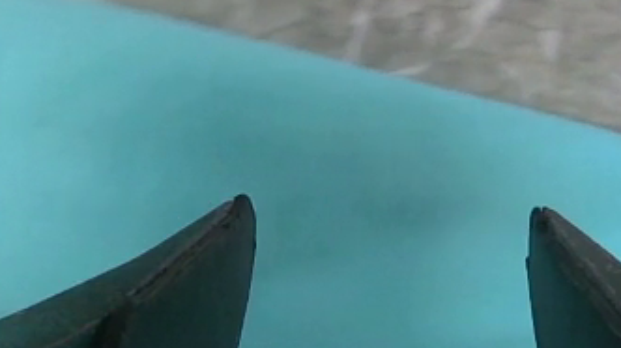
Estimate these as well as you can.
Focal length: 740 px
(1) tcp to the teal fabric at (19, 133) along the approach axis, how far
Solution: 38 mm
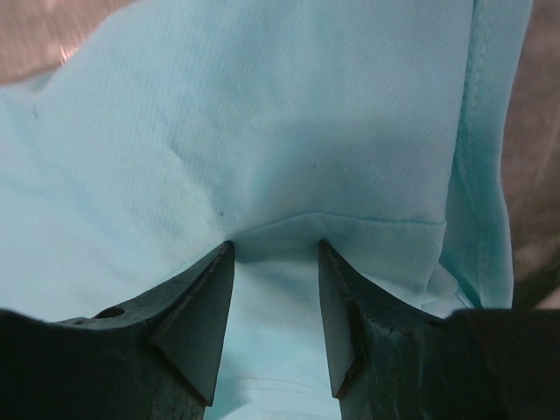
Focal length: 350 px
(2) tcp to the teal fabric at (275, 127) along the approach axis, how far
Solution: 25 mm
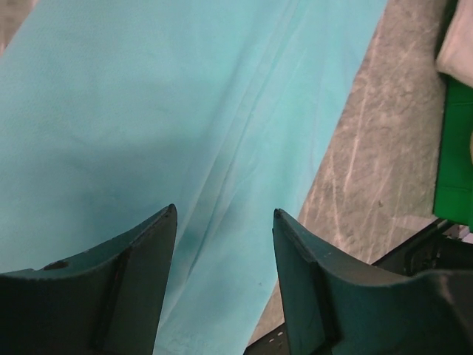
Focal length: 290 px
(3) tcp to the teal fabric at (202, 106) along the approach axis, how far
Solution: 74 mm
